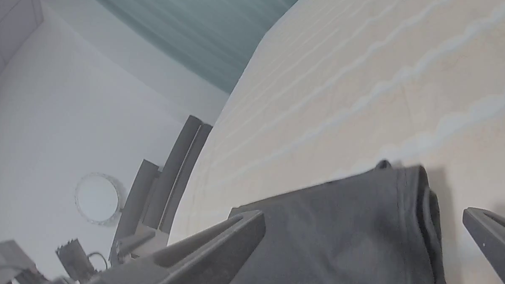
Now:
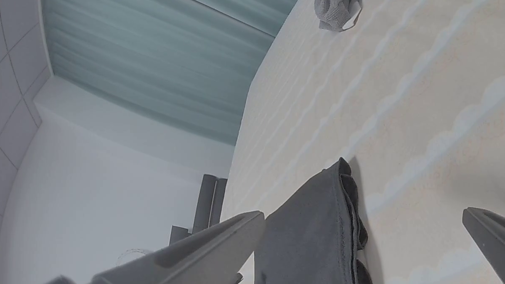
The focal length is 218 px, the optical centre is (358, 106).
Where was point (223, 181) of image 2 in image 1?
[207, 127]
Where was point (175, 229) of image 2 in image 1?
[145, 163]
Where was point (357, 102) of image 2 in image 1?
[458, 72]
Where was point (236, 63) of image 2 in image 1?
[256, 11]
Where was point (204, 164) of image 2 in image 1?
[194, 105]
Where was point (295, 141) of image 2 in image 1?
[321, 104]
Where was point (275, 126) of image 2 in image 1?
[291, 81]
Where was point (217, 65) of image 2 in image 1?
[236, 6]
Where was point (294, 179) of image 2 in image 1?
[310, 155]
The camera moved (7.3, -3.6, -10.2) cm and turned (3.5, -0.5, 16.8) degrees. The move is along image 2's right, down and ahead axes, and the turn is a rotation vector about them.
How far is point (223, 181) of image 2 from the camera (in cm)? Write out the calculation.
Same point in image 1: (207, 127)
Lens distortion: too large to triangulate
Estimated depth ≈ 217.9 cm
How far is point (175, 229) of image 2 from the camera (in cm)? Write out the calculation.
Same point in image 1: (145, 163)
Lens distortion: too large to triangulate
Estimated depth ≈ 154.4 cm
